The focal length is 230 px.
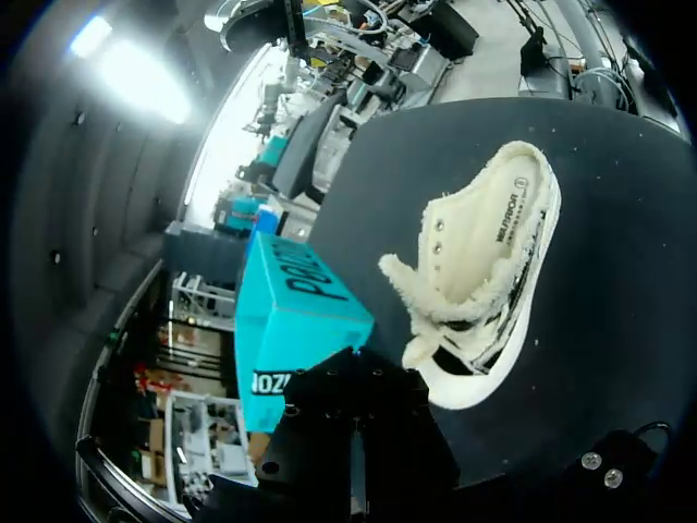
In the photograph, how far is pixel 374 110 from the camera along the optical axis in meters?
2.230

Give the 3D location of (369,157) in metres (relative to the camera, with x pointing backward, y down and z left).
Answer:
(-0.491, -0.256, -0.033)

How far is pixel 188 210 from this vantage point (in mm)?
4277

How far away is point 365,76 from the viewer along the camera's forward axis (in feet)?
5.524

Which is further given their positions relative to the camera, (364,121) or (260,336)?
(364,121)

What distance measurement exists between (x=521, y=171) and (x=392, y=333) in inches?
10.06

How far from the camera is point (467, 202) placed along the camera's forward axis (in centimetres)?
18.0

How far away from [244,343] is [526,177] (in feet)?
2.149

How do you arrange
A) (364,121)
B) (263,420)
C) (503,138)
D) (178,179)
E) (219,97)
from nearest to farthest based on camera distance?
1. (503,138)
2. (263,420)
3. (364,121)
4. (219,97)
5. (178,179)

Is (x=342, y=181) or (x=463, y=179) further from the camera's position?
(x=342, y=181)

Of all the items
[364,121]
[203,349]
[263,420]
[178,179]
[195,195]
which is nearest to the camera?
[263,420]

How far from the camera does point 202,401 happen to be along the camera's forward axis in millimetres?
1570

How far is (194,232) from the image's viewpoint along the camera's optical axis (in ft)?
4.369

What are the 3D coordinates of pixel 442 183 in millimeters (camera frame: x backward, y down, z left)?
(-294, -119, -123)

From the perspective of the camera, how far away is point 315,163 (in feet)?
3.740

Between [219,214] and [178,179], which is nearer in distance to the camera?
[219,214]

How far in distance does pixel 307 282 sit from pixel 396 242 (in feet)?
0.508

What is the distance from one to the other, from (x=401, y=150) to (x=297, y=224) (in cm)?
101.5

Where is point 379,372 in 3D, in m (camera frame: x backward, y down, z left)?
(-0.089, 0.043, -0.010)

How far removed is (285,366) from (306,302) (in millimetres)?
98

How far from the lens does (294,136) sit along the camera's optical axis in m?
1.849

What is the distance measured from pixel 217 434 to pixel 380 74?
376.6cm

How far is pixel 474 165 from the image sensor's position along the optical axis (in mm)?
252
